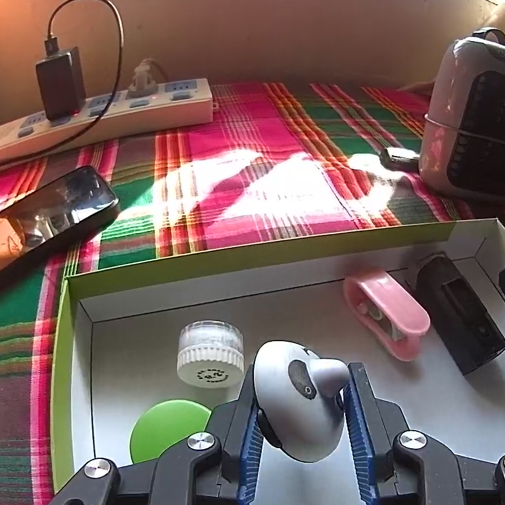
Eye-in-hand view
the black phone @ 74,206 observed depth ... 19.0 cm
the pink clip grip opening ... 2.6 cm
max dimension of the pink clip ... 4.6 cm
the pink clip depth (from camera) ... 15.5 cm
